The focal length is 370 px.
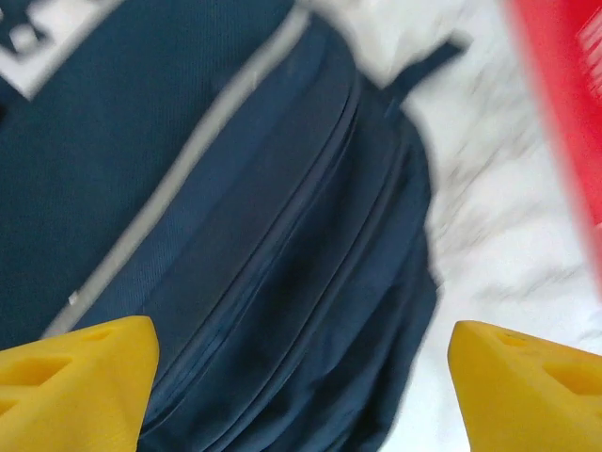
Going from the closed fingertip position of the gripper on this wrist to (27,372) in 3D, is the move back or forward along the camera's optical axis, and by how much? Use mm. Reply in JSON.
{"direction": "back", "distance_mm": 25}

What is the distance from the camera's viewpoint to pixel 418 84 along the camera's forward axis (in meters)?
0.346

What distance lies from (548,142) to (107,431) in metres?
0.388

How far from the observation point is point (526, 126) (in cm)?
33.7

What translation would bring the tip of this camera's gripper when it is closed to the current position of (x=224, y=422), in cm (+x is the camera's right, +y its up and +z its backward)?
(-3.7, -6.5, -7.9)

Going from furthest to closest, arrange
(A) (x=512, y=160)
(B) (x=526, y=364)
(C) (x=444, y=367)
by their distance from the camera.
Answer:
1. (A) (x=512, y=160)
2. (C) (x=444, y=367)
3. (B) (x=526, y=364)

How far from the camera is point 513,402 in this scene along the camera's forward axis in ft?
0.222

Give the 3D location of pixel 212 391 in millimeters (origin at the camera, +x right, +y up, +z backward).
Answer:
(-42, -80, -176)

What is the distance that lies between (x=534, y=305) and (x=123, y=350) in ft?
0.981

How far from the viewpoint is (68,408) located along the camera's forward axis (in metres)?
0.061

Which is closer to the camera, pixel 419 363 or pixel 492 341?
pixel 492 341

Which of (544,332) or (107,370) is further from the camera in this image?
(544,332)

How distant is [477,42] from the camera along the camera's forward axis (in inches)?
14.58

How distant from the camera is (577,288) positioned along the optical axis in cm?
28.5

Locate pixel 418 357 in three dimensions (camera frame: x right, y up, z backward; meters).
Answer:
(0.086, -0.096, -0.266)

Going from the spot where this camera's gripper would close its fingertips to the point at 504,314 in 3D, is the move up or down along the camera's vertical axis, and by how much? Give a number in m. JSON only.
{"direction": "down", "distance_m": 0.038}

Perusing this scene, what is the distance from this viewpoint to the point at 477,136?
1.090ft

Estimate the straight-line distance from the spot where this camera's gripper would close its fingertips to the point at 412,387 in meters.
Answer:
0.200

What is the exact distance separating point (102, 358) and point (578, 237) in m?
0.351

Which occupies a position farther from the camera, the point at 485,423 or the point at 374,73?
the point at 374,73

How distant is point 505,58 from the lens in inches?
14.35

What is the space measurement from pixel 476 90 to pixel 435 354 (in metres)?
0.248

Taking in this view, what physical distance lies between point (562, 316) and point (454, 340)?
248 mm

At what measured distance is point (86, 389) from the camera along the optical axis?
66 millimetres

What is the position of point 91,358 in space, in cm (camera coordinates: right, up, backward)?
(-4.0, -2.6, -7.0)

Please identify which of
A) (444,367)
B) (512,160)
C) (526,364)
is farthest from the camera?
(512,160)

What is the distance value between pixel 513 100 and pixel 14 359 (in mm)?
405
